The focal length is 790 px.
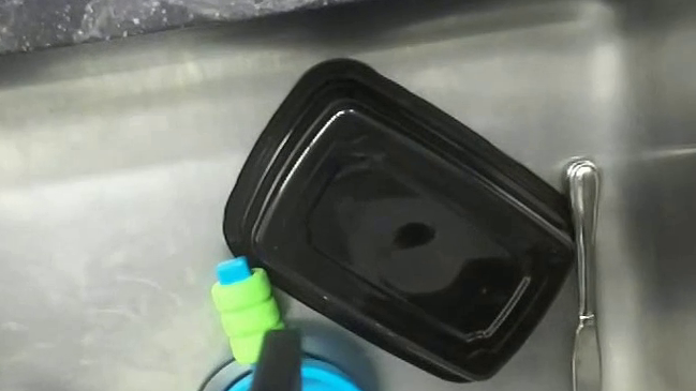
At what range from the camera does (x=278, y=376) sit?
0.133 meters

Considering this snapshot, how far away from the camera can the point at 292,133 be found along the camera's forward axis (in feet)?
1.514

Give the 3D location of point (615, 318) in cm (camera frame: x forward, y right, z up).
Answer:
(53.2, 18.4, -8.5)

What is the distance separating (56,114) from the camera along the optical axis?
0.486 m

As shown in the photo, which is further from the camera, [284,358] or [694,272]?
[694,272]

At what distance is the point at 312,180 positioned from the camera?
0.455 m

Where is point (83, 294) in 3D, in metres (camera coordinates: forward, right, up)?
(0.511, -0.171, -0.064)

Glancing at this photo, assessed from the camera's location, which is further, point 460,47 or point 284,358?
point 460,47

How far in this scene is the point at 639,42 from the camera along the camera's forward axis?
47.7 centimetres

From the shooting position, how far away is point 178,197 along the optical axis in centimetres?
50.4

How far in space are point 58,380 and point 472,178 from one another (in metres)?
0.302

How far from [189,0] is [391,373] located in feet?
0.991

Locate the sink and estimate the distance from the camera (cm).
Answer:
(11, 227), 49.9 cm

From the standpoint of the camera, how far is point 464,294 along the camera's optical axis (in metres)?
0.476

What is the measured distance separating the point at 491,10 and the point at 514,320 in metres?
0.190

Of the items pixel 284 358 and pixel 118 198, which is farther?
pixel 118 198

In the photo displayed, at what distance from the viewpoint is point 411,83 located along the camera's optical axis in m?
0.495

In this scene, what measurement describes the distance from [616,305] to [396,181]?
0.624 feet
